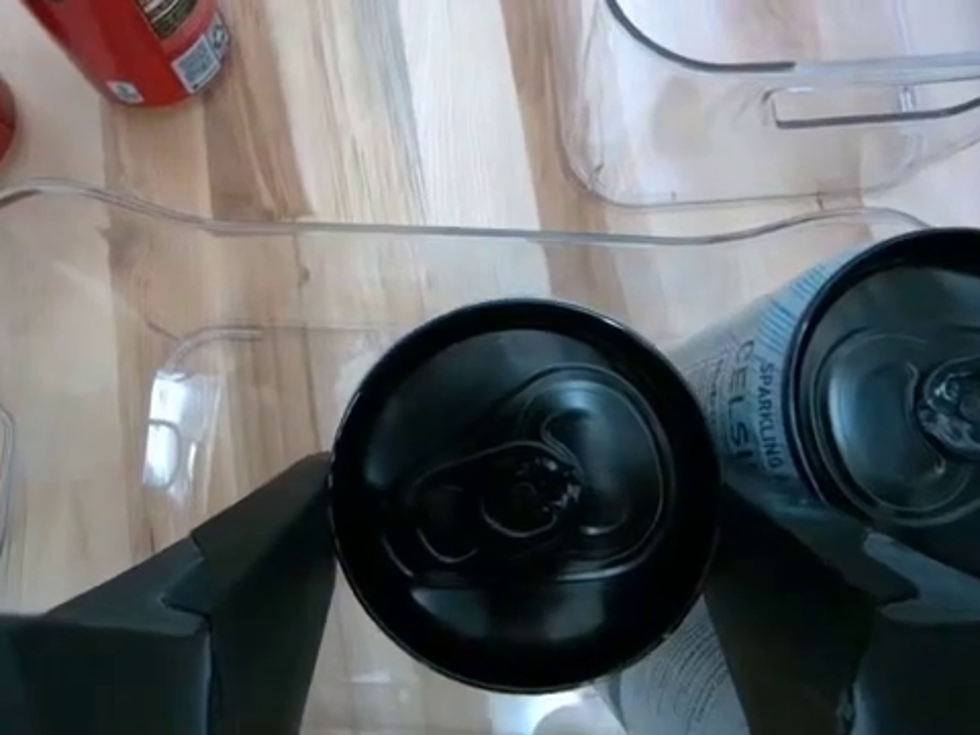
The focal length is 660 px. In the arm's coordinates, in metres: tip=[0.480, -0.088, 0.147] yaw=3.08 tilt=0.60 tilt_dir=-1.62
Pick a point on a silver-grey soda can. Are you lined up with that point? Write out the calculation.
Silver-grey soda can: pixel (519, 501)
Spot straight below the gripper: (500, 486)
Gap right in the picture ≈ 0.001 m
Gap up in the picture ≈ -0.004 m
Picture right, in the arm's axes = (cos(yaw), sin(yaw)) = (cos(3.08), sin(3.08)) = (-0.998, 0.062)
Picture up, in the arm's axes = (-sin(yaw), cos(yaw)) = (-0.062, -0.998)
Move = gap right × picture right + gap up × picture up = 0.001 × (-0.998, 0.062) + (-0.004) × (-0.062, -0.998) = (-0.001, 0.004) m
Goal = tip + move = (0.480, -0.088) + (-0.001, 0.004) = (0.479, -0.084) m
Length of the move = √((-0.001)² + 0.004²) = 0.004 m
Lined up (within 0.02 m)? 0.004 < 0.02, so yes
